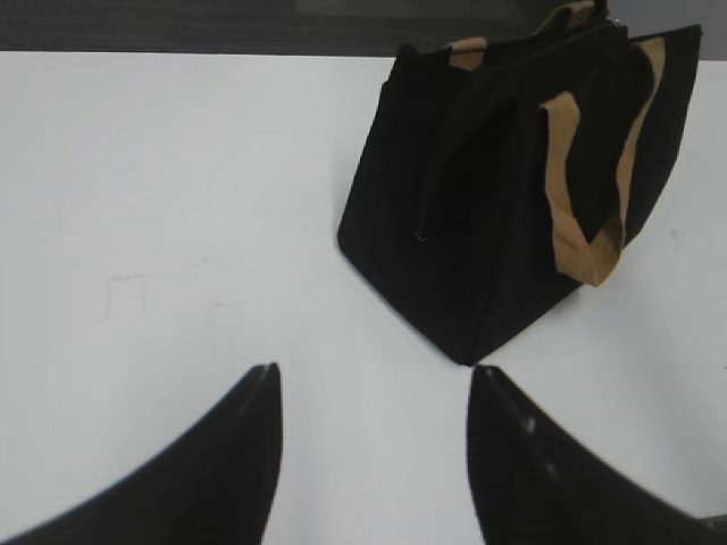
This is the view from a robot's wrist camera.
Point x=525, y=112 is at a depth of 11.4 in.
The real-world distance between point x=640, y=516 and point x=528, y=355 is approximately 13.5 in.
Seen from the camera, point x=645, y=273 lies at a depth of 18.0 in.
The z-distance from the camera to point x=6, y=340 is 15.3 in.
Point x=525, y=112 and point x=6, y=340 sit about 14.6 in from each other.
